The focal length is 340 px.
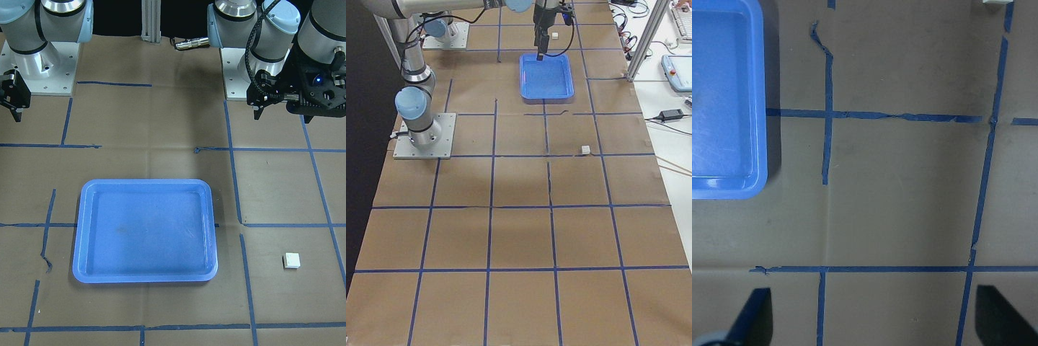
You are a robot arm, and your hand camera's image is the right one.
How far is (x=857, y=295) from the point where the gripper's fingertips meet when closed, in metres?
0.406

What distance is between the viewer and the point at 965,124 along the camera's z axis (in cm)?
49.0

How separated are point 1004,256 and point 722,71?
50.7 cm

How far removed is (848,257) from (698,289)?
0.782 feet

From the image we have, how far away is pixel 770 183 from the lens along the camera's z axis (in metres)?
0.477

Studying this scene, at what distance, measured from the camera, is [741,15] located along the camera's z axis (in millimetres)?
415

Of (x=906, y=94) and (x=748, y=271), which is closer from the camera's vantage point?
(x=906, y=94)

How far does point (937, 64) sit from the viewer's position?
0.464 meters

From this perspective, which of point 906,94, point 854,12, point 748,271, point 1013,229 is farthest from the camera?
point 1013,229

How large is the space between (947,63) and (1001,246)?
0.301 metres

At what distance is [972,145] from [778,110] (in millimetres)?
282

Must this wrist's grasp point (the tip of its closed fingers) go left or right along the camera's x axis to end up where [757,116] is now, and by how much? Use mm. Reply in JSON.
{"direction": "left", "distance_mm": 139}

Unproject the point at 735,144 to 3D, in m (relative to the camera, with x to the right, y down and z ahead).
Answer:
(-0.179, -0.040, 0.457)

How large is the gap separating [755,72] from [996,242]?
0.439 metres

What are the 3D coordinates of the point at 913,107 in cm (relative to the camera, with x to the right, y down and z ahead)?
(6.8, -9.2, 47.5)

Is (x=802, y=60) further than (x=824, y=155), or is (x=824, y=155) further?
(x=824, y=155)

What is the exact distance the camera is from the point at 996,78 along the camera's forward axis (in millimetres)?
479

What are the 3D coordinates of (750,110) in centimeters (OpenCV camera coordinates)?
(-15.4, -8.5, 44.5)

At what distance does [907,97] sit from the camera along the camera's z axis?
1.543 ft

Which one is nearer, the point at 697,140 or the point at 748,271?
the point at 697,140

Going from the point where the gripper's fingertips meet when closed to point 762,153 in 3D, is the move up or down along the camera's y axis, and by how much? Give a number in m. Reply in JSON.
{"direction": "up", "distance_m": 0.083}

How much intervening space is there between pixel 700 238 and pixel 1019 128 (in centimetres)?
49.7

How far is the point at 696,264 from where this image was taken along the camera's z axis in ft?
1.626

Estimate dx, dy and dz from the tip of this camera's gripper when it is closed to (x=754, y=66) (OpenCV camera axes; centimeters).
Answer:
(-14.0, -18.9, 24.7)

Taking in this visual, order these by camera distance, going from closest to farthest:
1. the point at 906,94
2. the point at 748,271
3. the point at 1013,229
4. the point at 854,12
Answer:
the point at 854,12 < the point at 906,94 < the point at 748,271 < the point at 1013,229

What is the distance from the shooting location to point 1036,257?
1.846 feet

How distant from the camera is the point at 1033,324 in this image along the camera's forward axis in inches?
23.57
